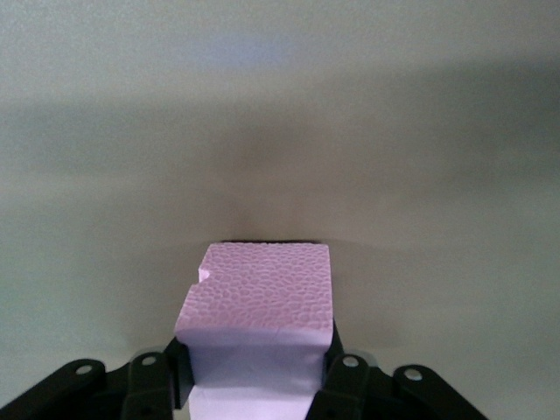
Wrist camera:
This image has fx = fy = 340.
Question: Checking: how far is the pink block at (258, 293) from my camera right now?
A) 0.091 metres
B) 0.130 metres
C) 0.186 metres
Answer: B

Question: Range to the surface at (105, 394)?
A) 0.015 metres
B) 0.103 metres
C) 0.054 metres
D) 0.028 metres
Answer: B

Question: Depth-wise, the surface at (52, 255) or the surface at (287, 134): which comes first?
A) the surface at (52, 255)
B) the surface at (287, 134)
Answer: B

Question: What's the camera's distance to the surface at (214, 406)?
A) 0.061 metres
B) 0.131 metres
Answer: B

Question: Compute the norm of the vector from the surface at (287, 134) to the pink block at (258, 293).
A) 0.043 metres
B) 0.068 metres
C) 0.109 metres
Answer: B

Question: Depth check: is the surface at (430, 383) in front of the surface at (415, 50) from the camera's point of view?
A) No
B) Yes
Answer: B

